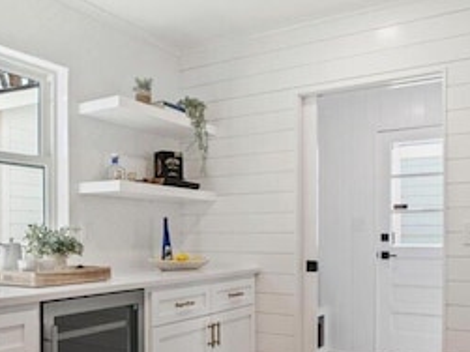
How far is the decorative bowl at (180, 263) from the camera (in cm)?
336.5
